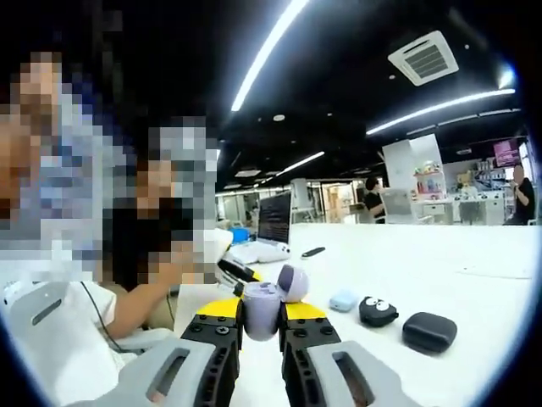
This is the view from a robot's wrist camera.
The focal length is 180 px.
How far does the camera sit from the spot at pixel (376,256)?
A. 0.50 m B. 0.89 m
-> A.
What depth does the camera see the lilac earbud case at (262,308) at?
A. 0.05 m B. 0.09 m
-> B.
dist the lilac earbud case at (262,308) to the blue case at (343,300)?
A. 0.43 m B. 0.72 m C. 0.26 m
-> C.
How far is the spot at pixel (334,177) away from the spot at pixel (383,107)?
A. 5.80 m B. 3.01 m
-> B.
